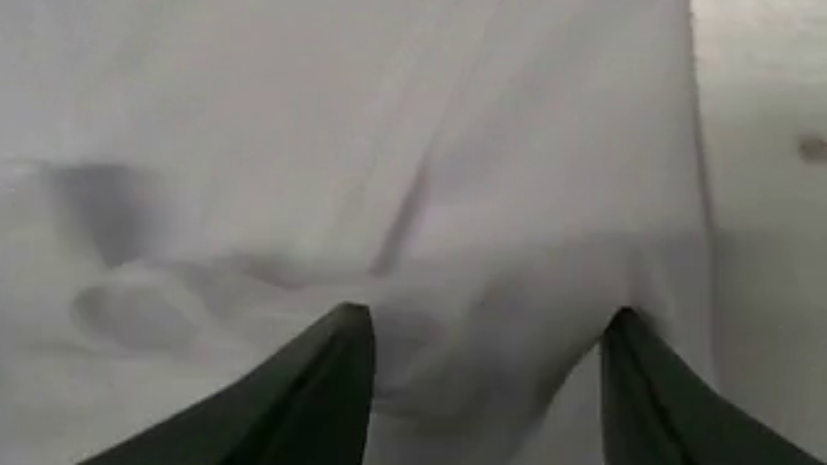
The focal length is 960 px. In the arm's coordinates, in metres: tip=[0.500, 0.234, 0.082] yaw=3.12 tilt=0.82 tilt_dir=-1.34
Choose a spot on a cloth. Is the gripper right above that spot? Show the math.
Cloth: at (490, 343)
Spot straight below the gripper: (557, 278)
Offset right in the image ≈ -0.013 m
Offset up in the image ≈ -0.014 m
Image right, in the arm's axes = (cos(yaw), sin(yaw)) = (cos(3.12), sin(3.12)) = (-1.000, 0.022)
Image up, in the arm's axes = (-sin(yaw), cos(yaw)) = (-0.022, -1.000)
Move = offset right × image right + offset up × image up = -0.013 × (-1.000, 0.022) + (-0.014) × (-0.022, -1.000) = (0.013, 0.014) m
Target = tip + move = (0.500, 0.234) + (0.013, 0.014) = (0.513, 0.248) m
Length of the move = √(0.013² + 0.014²) = 0.019 m
Lined up (within 0.02 m)? 0.019 < 0.02, so yes
